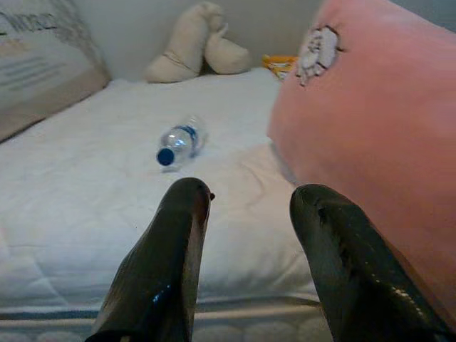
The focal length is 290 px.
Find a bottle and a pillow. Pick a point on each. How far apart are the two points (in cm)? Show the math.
Bottle: pixel (182, 142), depth: about 53.4 cm
Pillow: pixel (363, 122), depth: about 28.9 cm
Offset in the image plane: about 21.8 cm
Depth offset = 53.4 - 28.9 = 24.5 cm
Distance = sqrt(offset in the image plane^2 + depth offset^2) = sqrt(21.8^2 + 24.5^2) = 32.8 cm
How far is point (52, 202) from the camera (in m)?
0.47
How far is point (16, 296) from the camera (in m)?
0.37
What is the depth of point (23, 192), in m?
0.50
